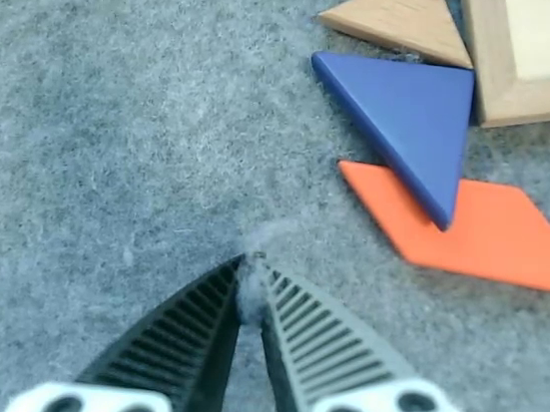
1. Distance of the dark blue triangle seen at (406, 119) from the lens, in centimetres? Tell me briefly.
Depth: 12.3 centimeters.
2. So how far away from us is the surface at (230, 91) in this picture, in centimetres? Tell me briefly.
Estimated at 14.9 centimeters.
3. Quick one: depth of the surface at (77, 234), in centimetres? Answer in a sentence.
It's roughly 15.7 centimeters from the lens.
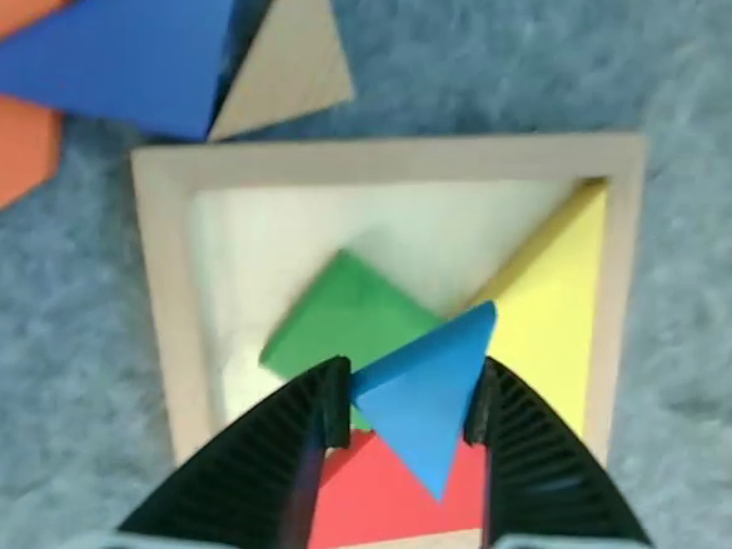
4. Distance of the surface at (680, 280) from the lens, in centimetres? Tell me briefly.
Depth: 16.0 centimeters.
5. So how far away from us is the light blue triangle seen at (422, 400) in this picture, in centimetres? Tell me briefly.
Estimated at 11.0 centimeters.
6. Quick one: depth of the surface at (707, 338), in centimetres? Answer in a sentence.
It's roughly 16.8 centimeters from the lens.
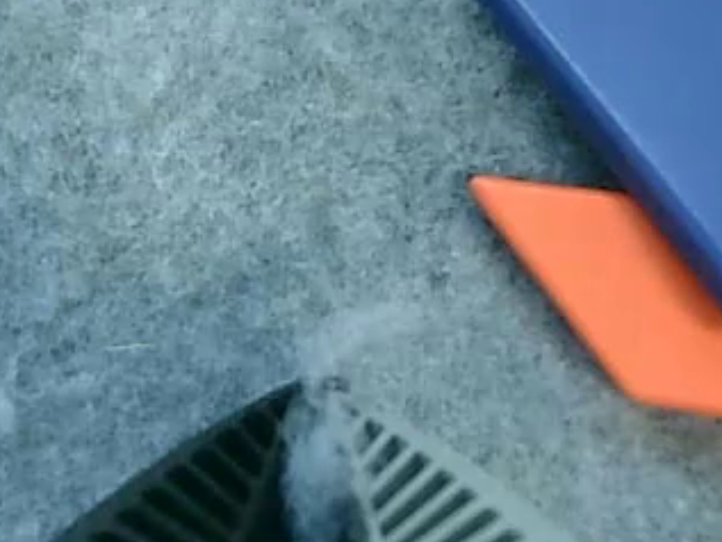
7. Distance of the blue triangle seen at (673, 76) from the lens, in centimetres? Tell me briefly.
Depth: 12.3 centimeters.
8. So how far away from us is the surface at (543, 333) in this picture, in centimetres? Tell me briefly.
Estimated at 13.6 centimeters.
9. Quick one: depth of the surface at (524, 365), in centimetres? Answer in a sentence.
It's roughly 13.6 centimeters from the lens.
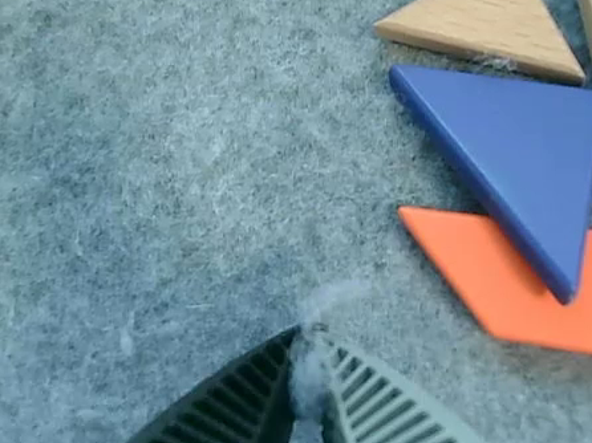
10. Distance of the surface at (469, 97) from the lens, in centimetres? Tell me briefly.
Depth: 12.8 centimeters.
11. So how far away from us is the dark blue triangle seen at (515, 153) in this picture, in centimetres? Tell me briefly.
Estimated at 12.1 centimeters.
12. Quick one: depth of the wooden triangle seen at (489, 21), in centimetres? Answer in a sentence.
It's roughly 13.1 centimeters from the lens.
